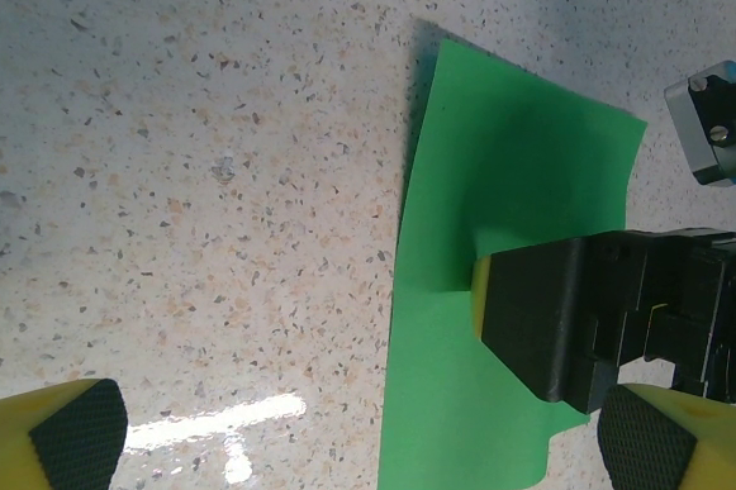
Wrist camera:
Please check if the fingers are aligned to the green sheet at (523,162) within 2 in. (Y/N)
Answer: N.
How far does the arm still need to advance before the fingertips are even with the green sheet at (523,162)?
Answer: 168 mm.
